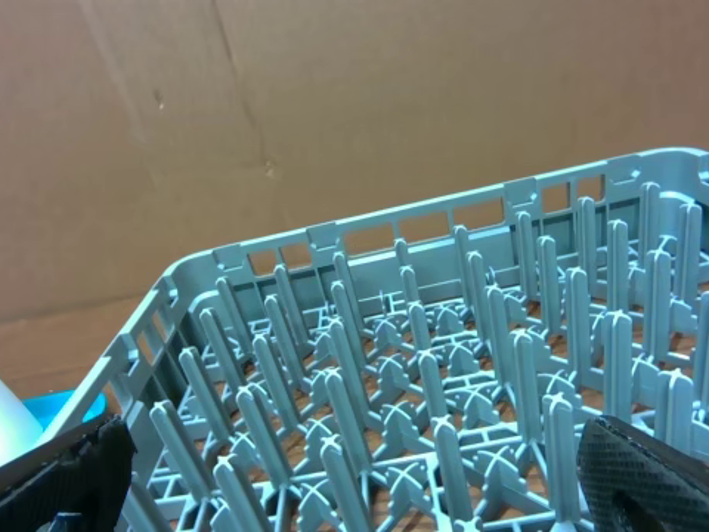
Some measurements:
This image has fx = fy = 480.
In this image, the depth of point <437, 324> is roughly 17.3 inches.
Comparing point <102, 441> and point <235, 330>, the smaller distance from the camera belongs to point <102, 441>.
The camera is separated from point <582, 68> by 20.7 inches.
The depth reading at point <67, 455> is 2.9 inches.
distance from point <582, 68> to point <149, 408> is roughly 21.5 inches
